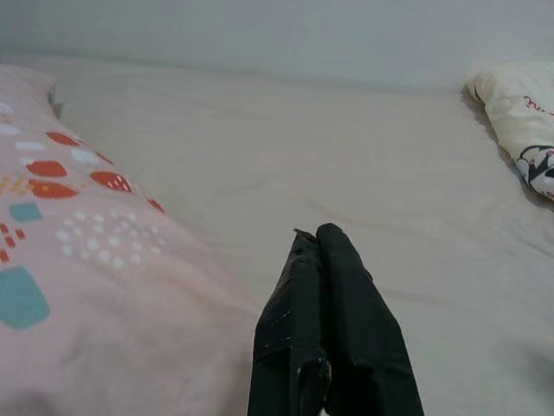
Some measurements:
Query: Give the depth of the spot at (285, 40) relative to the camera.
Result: 32.5 inches
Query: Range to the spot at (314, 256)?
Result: 3.4 inches
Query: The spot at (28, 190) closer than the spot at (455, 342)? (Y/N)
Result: Y
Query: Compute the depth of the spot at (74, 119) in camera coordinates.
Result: 26.4 inches
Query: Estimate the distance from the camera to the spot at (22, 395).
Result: 6.8 inches
